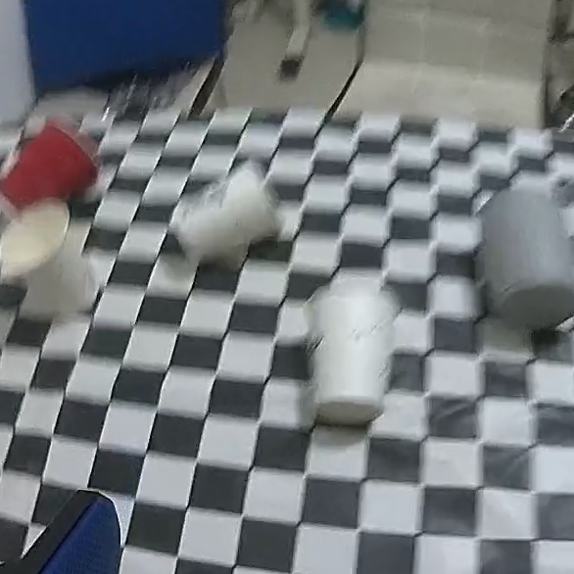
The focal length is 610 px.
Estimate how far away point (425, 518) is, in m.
0.430
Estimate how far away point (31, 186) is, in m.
0.540
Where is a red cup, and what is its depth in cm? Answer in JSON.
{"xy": [55, 165], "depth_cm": 55.0}
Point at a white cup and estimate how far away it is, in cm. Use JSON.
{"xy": [354, 310], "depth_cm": 45.0}
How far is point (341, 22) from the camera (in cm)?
206.1
